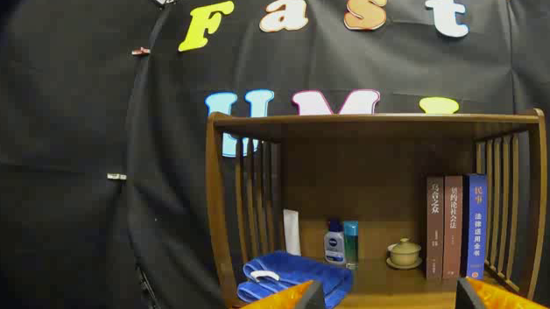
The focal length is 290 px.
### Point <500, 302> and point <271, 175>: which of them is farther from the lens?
point <271, 175>

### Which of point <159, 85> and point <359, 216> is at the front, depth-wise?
point <359, 216>

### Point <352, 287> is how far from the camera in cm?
53.1

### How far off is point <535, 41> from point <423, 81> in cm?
61.5

